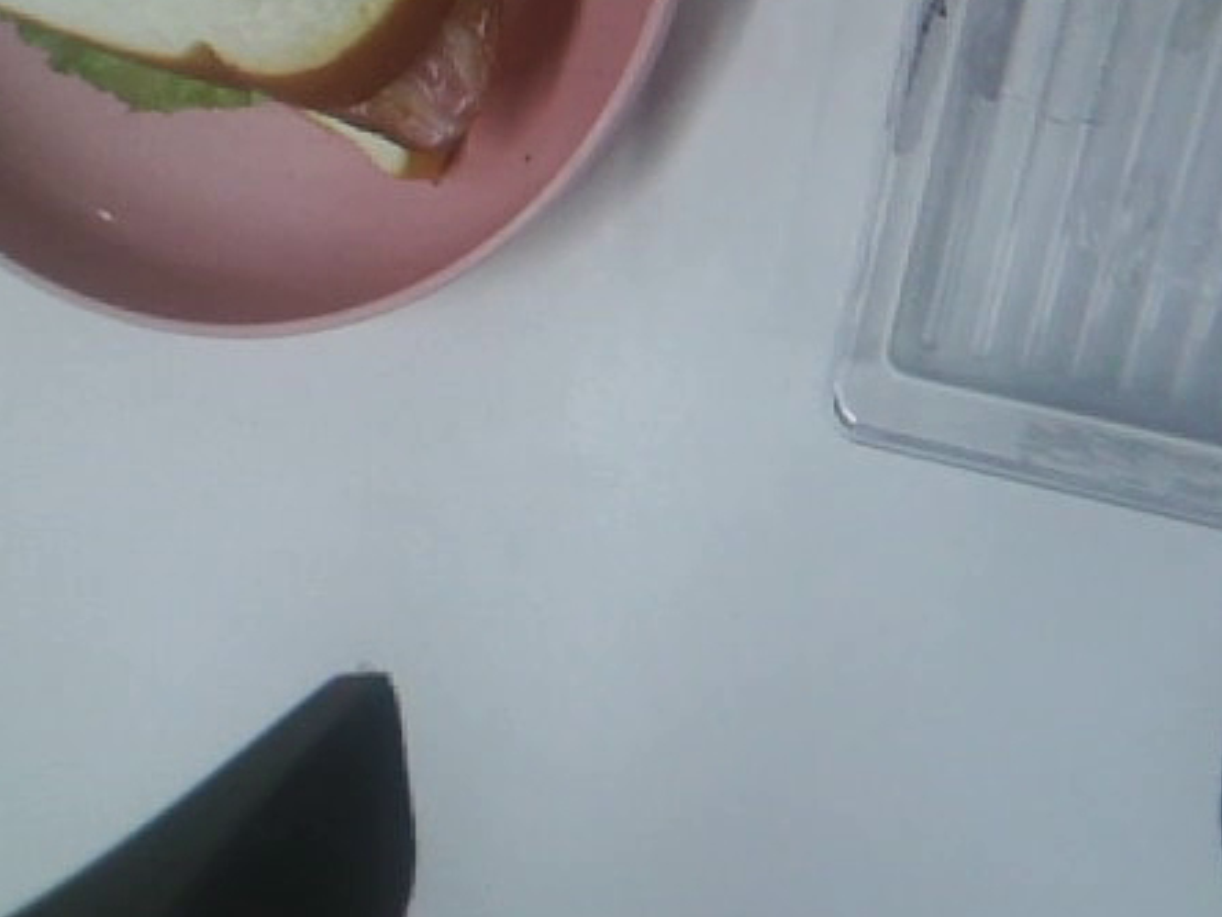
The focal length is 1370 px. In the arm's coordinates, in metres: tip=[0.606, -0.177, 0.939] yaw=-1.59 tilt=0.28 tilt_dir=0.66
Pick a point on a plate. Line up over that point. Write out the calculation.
Plate: pixel (243, 221)
Spot straight below the gripper: (924, 418)
Error right in the image ~ -0.152 m
Error up in the image ~ 0.040 m
Image right, in the arm's axes = (cos(yaw), sin(yaw)) = (cos(-1.59), sin(-1.59)) = (-0.019, -1.000)
Image up, in the arm's axes = (-sin(yaw), cos(yaw)) = (1.000, -0.019)
Move = error right * image right + error up * image up = -0.152 * (-0.019, -1.000) + 0.040 * (1.000, -0.019) = (0.043, 0.151) m
Target = tip + move = (0.606, -0.177) + (0.043, 0.151) = (0.649, -0.026) m
Distance to move = sqrt(0.043**2 + 0.151**2) = 0.157 m
Lined up before the move (within 0.02 m)? 0.157 >= 0.02, so no
